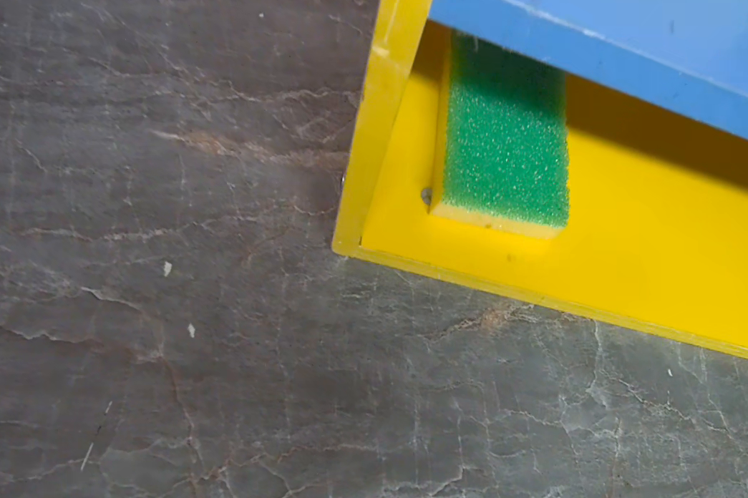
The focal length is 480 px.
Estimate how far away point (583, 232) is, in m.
0.270
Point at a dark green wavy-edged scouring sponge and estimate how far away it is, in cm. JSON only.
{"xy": [502, 116], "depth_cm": 25.2}
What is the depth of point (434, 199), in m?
0.240
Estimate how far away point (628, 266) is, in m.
0.272
